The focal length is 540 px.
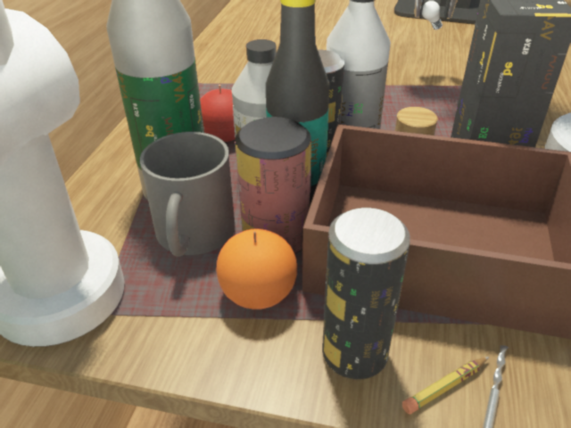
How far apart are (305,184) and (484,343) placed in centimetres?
20.1

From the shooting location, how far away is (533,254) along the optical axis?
1.704 feet

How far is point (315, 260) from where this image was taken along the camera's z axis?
46.1 centimetres

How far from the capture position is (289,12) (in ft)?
1.472

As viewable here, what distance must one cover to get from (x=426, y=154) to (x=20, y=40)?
382mm

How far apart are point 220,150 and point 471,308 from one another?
269 mm

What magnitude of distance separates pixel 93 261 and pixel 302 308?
187mm

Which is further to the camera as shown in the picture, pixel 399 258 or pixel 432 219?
pixel 432 219

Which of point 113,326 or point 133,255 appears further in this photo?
point 133,255

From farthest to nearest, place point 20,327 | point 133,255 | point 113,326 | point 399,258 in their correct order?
point 133,255, point 113,326, point 20,327, point 399,258

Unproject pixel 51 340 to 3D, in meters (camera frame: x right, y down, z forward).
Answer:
(-0.190, 0.102, 0.438)

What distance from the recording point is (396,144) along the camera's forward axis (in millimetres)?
558

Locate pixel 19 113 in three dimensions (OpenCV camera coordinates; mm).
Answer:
(-167, -63, 340)

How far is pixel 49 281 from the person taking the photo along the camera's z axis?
1.414ft

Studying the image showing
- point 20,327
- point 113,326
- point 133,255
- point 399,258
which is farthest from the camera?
point 133,255

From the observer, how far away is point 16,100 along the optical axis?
1.108 feet

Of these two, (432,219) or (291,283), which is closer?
(291,283)

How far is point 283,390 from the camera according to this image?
16.28 inches

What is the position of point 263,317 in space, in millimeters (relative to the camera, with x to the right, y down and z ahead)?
(-19, 90, 466)

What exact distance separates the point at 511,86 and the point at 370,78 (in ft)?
0.466

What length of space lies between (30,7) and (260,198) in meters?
0.475

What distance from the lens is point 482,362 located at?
0.423 m

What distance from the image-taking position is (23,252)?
40.7 cm
